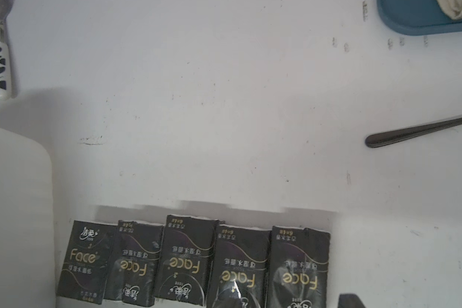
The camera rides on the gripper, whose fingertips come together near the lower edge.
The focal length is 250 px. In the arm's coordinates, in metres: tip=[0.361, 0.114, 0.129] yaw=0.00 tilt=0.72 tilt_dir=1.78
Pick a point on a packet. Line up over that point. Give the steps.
Packet: pixel (299, 246)
Where the gripper would land: (296, 266)
Gap right in the image ≈ 0.001 m
Gap up in the image ≈ 0.013 m
Image right, in the arm's axes = (cos(yaw), sin(yaw)) = (cos(0.00), sin(0.00)) = (1.000, 0.000)
Image up, in the arm's axes = (-sin(yaw), cos(yaw)) = (0.000, 1.000)
Move = gap right × image right + gap up × image up = 0.001 × (1.000, 0.000) + 0.013 × (0.000, 1.000) = (0.001, 0.013) m
Target = tip + move = (0.361, 0.114) + (0.001, 0.013) = (0.362, 0.127) m
Length of the move = √(0.001² + 0.013²) = 0.013 m
Lined up already (within 0.02 m)? 0.013 < 0.02, so yes
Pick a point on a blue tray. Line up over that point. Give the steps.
Blue tray: pixel (410, 10)
Where the gripper would land: (296, 266)
Gap right in the image ≈ 0.101 m
Gap up in the image ≈ 0.197 m
Image right, in the arm's axes = (cos(yaw), sin(yaw)) = (cos(0.00), sin(0.00)) = (1.000, 0.000)
Image up, in the arm's axes = (-sin(yaw), cos(yaw)) = (0.000, 1.000)
Move = gap right × image right + gap up × image up = 0.101 × (1.000, 0.000) + 0.197 × (0.000, 1.000) = (0.101, 0.197) m
Target = tip + move = (0.361, 0.114) + (0.101, 0.197) = (0.462, 0.311) m
Length of the move = √(0.101² + 0.197²) = 0.221 m
Lined up already (within 0.02 m)? 0.221 ≥ 0.02, so no
